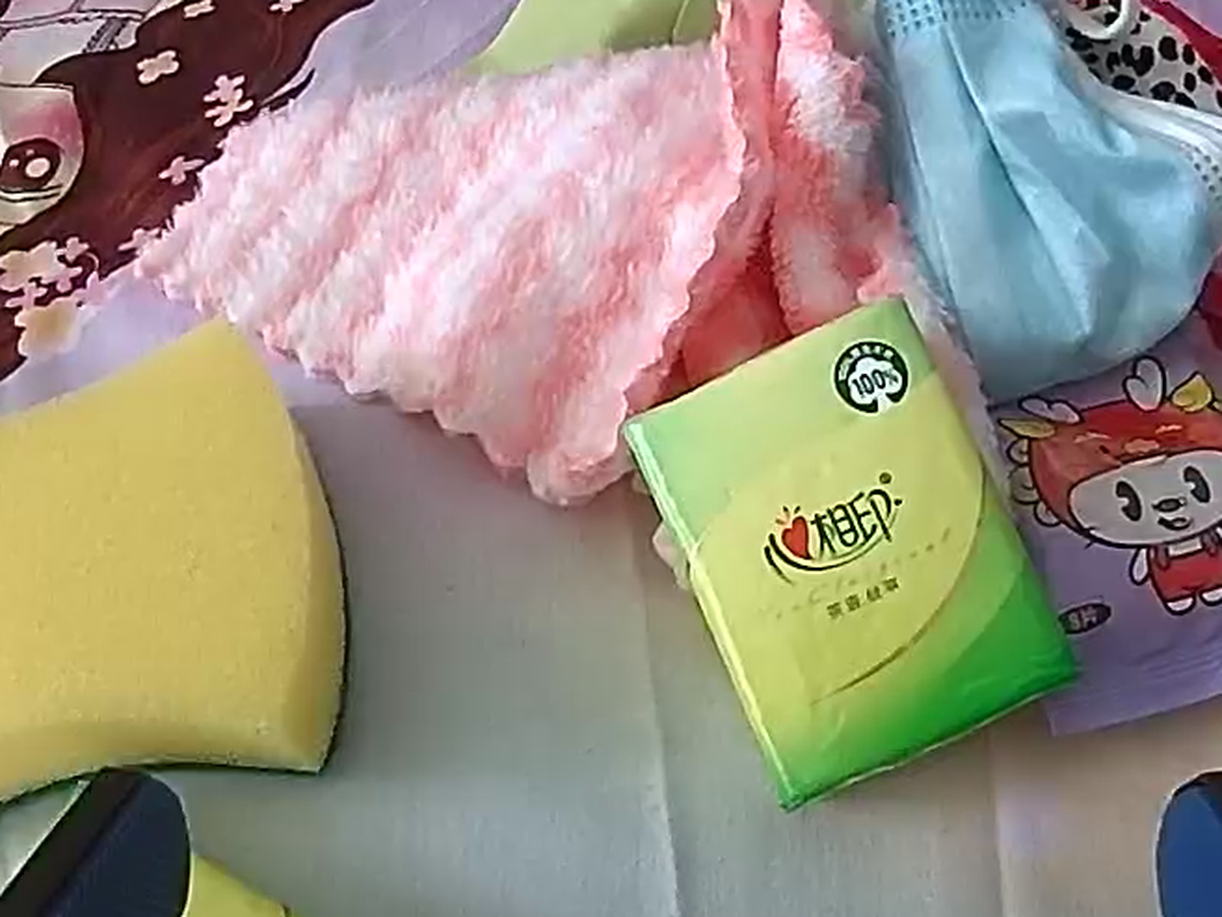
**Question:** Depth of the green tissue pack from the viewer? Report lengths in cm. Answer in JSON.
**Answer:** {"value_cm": 16.2}

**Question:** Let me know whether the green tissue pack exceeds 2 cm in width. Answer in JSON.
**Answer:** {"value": true}

